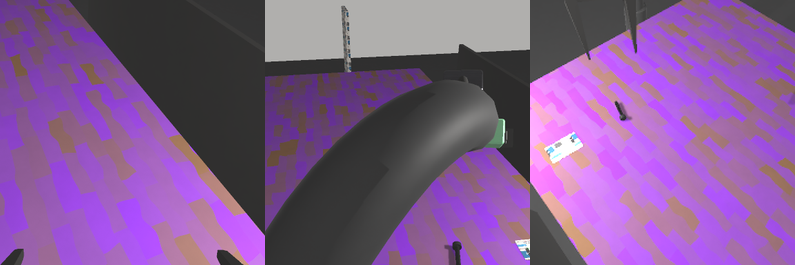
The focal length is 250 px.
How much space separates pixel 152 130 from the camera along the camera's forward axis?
0.52 m

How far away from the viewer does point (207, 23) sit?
678 millimetres

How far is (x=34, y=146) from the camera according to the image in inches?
17.30

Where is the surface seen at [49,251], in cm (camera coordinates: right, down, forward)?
(-11.2, 16.1, 32.8)

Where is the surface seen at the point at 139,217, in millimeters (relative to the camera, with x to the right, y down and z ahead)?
(10, 130, 387)

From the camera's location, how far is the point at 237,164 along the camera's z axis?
0.71 metres

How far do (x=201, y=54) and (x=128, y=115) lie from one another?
322mm

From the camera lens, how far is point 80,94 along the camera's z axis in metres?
0.56

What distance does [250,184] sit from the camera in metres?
0.69

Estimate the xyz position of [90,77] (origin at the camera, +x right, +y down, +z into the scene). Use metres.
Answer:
(-0.102, -0.133, 0.605)

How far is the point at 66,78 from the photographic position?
586 mm

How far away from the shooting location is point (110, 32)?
3.774 feet

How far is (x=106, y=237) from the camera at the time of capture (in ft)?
1.17
